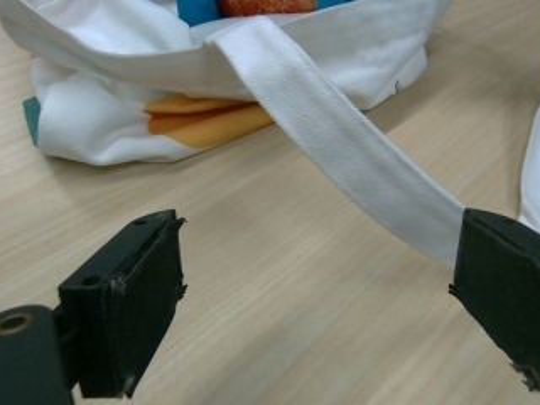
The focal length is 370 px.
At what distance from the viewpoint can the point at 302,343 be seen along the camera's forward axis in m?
0.15

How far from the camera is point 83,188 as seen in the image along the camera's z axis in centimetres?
18.6

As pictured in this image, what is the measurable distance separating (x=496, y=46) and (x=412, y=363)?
33.6 cm

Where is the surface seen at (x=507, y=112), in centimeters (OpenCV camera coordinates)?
(18.2, -7.0, 27.0)

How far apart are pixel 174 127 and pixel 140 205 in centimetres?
5.0

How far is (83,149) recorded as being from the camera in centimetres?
18.3

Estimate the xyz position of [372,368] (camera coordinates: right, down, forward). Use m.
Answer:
(0.040, 0.066, 0.142)

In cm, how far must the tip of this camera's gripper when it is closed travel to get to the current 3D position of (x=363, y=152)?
3.4

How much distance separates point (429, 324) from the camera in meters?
0.16

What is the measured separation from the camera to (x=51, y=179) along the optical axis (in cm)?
18.9

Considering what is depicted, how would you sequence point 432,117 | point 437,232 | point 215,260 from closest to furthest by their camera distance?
point 437,232 → point 215,260 → point 432,117

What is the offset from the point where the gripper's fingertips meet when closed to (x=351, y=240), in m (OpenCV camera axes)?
(0.025, 0.011, 0.067)

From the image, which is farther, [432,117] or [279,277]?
[432,117]

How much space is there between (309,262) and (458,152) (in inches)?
5.35

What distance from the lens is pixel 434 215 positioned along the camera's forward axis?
12.1cm

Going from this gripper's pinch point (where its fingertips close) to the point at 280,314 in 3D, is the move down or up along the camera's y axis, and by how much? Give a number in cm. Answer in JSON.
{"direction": "down", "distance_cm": 3.9}

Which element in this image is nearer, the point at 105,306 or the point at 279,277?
the point at 105,306

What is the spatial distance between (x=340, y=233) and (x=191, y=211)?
0.244ft

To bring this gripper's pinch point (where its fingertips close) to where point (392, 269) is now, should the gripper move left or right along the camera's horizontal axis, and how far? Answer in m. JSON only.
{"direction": "right", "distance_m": 0.043}

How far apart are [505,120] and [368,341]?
21.3 cm

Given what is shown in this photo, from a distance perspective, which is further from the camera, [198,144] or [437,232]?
[198,144]

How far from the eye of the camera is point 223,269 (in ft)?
0.54

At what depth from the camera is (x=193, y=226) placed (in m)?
0.18

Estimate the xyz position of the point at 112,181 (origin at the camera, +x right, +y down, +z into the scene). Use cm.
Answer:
(-8.0, -1.1, 19.0)

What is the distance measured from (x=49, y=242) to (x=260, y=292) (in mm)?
95

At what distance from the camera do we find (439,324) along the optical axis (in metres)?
0.16

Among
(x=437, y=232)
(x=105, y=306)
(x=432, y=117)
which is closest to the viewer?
(x=105, y=306)
